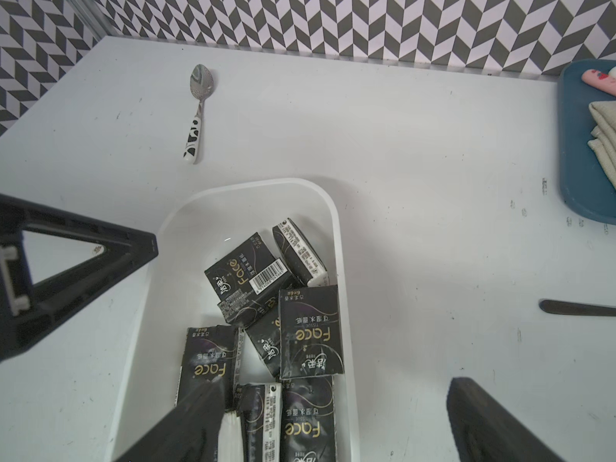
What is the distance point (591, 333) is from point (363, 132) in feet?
0.939

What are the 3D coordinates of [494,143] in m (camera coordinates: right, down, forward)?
(0.219, -0.096, 0.305)

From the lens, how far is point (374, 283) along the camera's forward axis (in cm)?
25.0

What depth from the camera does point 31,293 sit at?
11.5cm

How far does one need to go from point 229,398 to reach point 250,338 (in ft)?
0.145

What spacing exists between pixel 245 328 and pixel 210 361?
3.7 cm

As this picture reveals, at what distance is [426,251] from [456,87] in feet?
0.764

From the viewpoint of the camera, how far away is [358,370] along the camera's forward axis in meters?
0.219

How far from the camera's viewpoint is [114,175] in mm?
358

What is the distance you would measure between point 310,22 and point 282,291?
0.404 meters

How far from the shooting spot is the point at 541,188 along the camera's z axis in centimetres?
27.2

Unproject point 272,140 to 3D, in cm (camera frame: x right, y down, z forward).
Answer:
(-4.7, -11.3, 35.0)

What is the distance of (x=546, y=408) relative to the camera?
193 mm

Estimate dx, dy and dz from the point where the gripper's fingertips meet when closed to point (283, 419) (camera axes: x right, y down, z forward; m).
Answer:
(-0.025, 0.082, 0.102)

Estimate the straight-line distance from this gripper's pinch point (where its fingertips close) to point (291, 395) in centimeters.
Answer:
12.7

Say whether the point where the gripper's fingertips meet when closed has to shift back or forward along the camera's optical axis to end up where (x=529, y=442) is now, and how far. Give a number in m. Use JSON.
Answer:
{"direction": "back", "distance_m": 0.033}

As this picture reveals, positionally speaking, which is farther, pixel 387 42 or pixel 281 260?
pixel 387 42

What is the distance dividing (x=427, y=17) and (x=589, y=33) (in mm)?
190

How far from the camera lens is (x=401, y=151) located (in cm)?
31.5

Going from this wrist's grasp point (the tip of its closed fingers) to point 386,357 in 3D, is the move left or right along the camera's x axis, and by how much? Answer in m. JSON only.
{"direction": "right", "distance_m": 0.062}

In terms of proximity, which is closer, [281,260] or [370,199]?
[281,260]

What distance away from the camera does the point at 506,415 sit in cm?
6.9

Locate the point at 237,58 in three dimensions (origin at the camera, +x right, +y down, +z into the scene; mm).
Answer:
(-118, -269, 442)

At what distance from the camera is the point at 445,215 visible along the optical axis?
0.893 feet

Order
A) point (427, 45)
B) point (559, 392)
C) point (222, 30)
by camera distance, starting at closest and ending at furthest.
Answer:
point (559, 392) → point (427, 45) → point (222, 30)

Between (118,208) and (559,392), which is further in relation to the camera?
(118,208)

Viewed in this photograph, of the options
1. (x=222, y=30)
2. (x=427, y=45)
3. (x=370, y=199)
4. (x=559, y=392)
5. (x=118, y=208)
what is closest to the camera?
(x=559, y=392)
